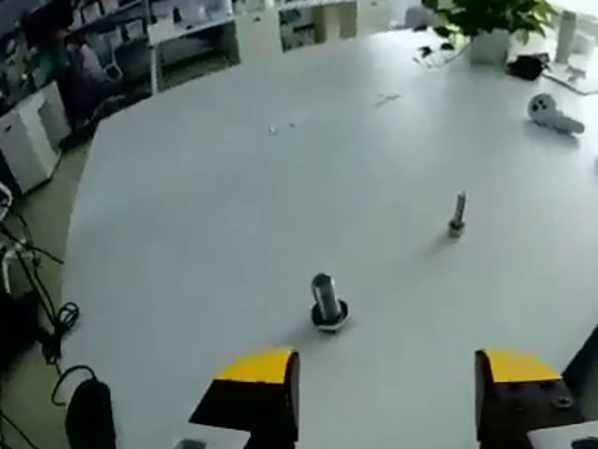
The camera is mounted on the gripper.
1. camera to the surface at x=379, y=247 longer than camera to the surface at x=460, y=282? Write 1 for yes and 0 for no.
1
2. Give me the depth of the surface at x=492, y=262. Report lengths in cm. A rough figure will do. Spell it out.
Thirty-two centimetres.
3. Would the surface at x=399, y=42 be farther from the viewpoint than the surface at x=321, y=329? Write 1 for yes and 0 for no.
1
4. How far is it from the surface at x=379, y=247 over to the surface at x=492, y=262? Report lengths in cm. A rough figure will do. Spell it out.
Thirteen centimetres.
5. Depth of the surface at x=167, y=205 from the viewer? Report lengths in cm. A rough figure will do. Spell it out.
Fifty-one centimetres.
